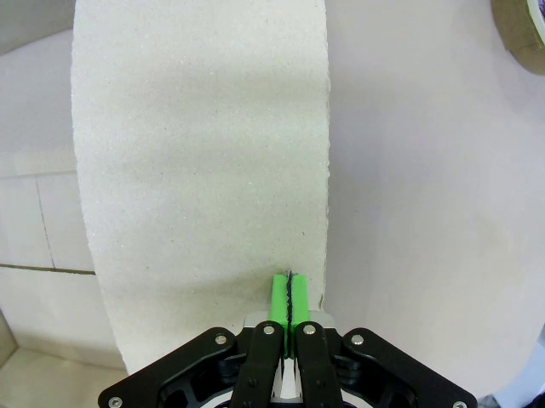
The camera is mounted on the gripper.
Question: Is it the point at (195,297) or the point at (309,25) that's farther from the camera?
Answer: The point at (195,297).

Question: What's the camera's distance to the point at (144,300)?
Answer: Around 13.8 cm.

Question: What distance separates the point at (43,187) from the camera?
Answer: Around 22.1 cm.

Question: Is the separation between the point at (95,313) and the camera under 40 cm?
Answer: Yes.

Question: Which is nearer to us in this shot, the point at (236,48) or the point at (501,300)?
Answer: The point at (236,48).

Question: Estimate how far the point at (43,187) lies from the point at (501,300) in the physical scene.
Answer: Around 48.5 cm.

